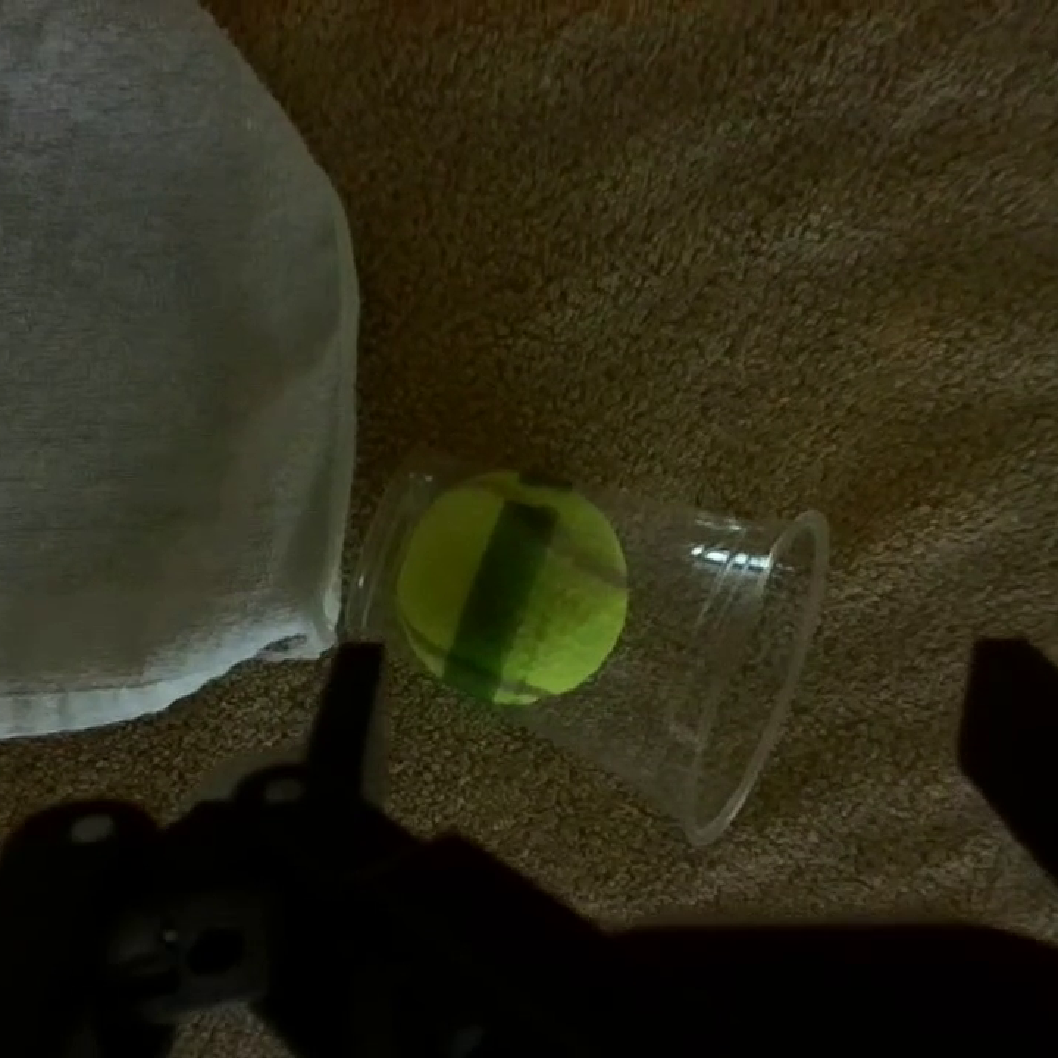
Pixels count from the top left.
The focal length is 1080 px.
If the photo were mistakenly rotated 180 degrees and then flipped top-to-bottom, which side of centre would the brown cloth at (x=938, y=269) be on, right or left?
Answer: left
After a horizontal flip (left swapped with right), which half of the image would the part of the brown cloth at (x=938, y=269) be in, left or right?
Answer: left
